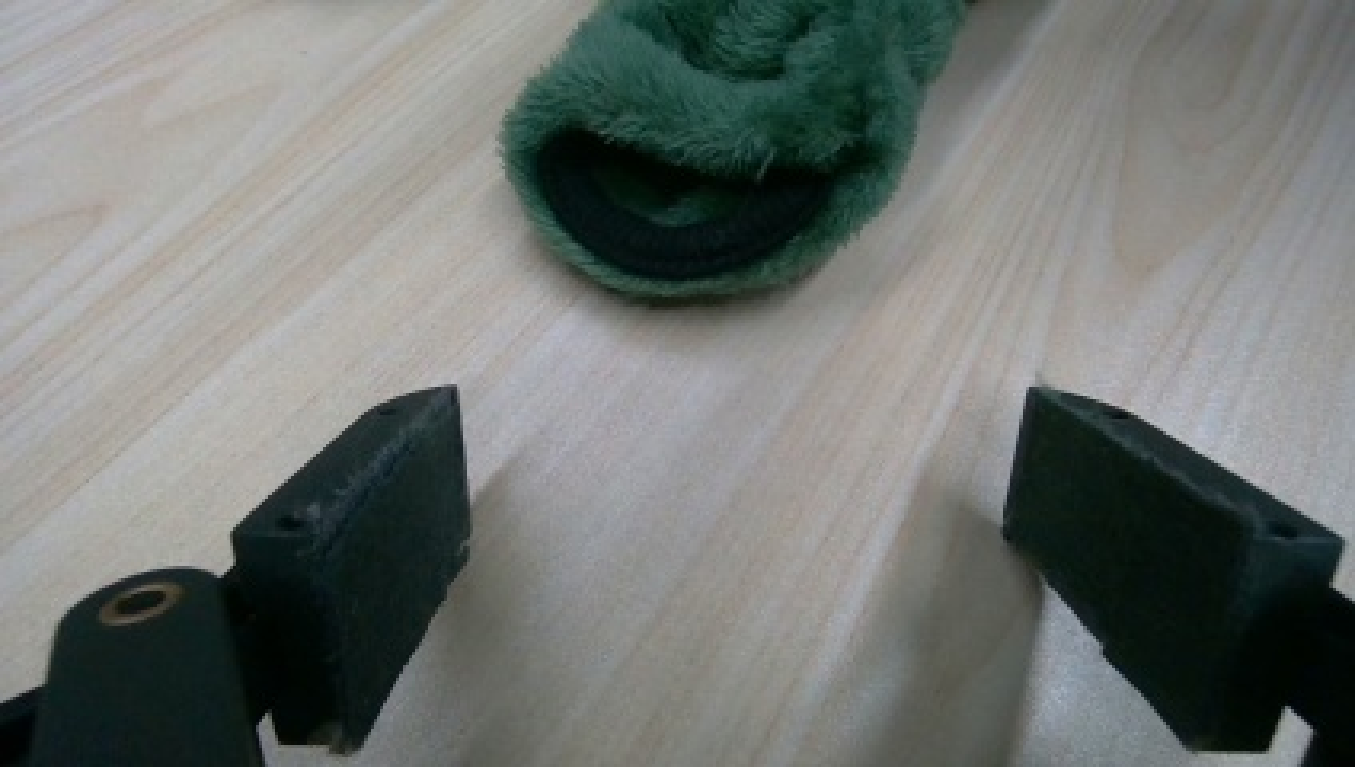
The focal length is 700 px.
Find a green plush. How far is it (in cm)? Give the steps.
Pixel: (714, 126)
Edges: (503, 148), (909, 148)
Apparent size = 909 - 503 = 406 px
Actual size ≈ 6.7 cm
Depth = focal length * actual size / apparent size = 700 * 6.7 / 406 = 11.6 cm
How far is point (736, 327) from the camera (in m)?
0.121
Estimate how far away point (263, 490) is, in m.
0.106
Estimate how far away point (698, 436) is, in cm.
11.1
